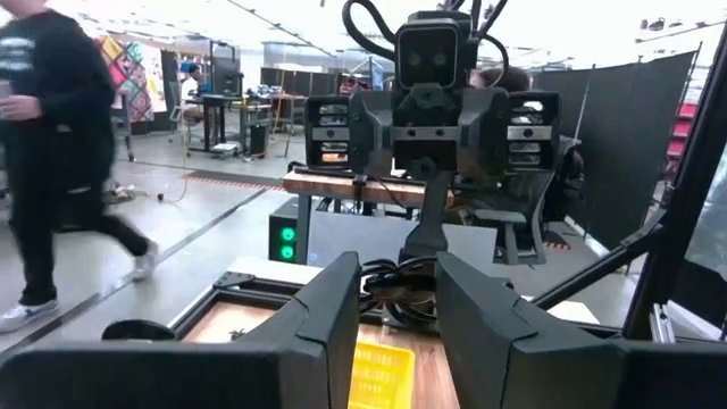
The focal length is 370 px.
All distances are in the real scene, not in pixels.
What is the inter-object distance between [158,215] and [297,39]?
2.945 m

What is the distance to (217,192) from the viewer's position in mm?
4237

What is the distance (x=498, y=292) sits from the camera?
0.078 meters

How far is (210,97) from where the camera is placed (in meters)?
5.225

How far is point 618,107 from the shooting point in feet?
10.532

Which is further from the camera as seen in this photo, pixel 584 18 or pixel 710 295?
pixel 584 18

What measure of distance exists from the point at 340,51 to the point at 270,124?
4.871ft

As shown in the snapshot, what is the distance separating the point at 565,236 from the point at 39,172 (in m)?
4.083

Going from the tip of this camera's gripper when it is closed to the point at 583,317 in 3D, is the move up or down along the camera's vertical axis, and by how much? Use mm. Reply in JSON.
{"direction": "down", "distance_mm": 193}

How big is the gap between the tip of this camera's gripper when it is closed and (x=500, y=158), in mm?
172

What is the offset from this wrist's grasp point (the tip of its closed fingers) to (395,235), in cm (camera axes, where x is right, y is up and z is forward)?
(12.2, -10.5, 151.0)

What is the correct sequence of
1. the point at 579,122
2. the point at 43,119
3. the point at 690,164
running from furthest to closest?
the point at 579,122 → the point at 43,119 → the point at 690,164

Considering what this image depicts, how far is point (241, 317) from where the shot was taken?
2.077 ft

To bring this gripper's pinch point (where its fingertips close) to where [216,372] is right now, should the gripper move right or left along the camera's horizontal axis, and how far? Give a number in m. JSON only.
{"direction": "left", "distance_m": 0.024}

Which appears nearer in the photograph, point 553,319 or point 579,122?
point 553,319

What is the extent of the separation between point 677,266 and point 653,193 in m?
2.888

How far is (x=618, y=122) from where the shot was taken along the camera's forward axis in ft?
10.495

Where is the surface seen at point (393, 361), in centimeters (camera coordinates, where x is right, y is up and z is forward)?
(3.8, -21.1, 50.2)

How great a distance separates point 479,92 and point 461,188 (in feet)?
5.510

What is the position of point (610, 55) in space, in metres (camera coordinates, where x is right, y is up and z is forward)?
(2.796, 1.741, 4.158)

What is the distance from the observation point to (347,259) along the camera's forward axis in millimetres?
97

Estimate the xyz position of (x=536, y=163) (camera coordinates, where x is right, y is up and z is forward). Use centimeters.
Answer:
(12.5, 3.3, 26.9)

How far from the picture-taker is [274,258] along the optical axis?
229.5 cm

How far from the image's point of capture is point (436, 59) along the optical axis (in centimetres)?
27.4

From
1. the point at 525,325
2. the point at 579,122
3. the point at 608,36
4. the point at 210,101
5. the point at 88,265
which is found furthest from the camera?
the point at 210,101

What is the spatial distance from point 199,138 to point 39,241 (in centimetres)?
418.3
